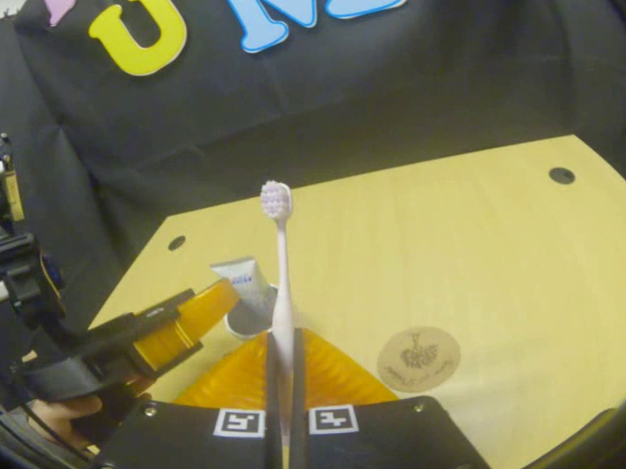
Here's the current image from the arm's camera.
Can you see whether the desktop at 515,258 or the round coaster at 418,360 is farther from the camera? the desktop
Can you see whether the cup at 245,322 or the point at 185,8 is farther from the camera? the point at 185,8
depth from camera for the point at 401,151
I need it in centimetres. about 58.6 cm
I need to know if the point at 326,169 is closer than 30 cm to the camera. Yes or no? no
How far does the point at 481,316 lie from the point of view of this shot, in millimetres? about 303 mm
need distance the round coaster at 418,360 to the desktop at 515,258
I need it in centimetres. about 20.9 cm
